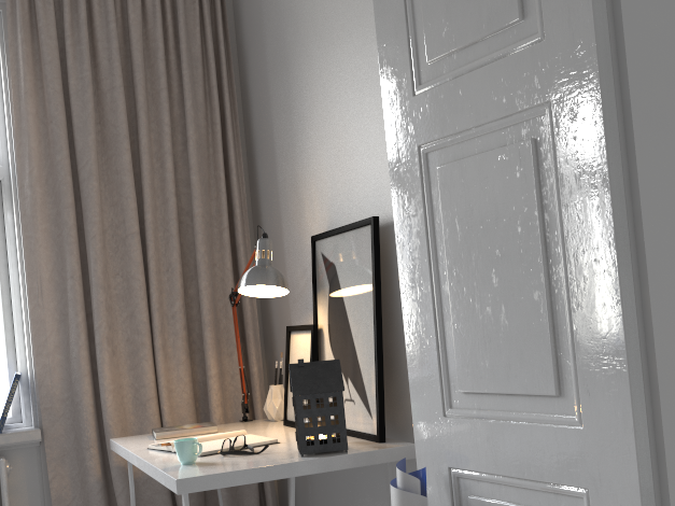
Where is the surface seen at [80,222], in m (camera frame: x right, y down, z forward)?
(-0.95, -0.11, 3.51)

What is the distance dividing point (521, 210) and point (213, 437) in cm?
136

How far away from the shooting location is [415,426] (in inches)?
87.0

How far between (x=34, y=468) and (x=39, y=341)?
0.47 meters

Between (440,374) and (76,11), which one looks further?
(76,11)

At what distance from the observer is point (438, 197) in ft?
6.92

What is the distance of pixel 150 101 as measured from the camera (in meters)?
3.63

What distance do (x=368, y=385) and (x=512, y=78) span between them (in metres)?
1.08

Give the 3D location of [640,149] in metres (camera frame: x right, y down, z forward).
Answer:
(0.53, -0.18, 1.70)

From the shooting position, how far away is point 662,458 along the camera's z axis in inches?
65.7

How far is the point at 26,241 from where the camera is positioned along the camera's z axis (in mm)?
3401

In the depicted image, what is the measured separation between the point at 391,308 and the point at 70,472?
1.47 m

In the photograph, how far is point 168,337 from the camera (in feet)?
11.6

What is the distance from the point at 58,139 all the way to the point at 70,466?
1.18 m

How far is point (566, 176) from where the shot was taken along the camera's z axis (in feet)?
5.79

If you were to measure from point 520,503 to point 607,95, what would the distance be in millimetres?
817

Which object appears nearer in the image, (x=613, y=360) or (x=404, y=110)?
(x=613, y=360)

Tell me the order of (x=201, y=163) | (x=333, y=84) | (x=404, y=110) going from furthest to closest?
(x=201, y=163), (x=333, y=84), (x=404, y=110)

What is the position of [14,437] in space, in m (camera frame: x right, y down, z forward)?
(-1.14, 0.65, 3.32)

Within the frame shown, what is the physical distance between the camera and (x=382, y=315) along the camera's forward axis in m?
2.72

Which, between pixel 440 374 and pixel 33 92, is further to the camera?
pixel 33 92

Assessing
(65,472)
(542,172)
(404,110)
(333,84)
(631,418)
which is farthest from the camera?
(65,472)

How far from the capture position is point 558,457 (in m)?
1.81
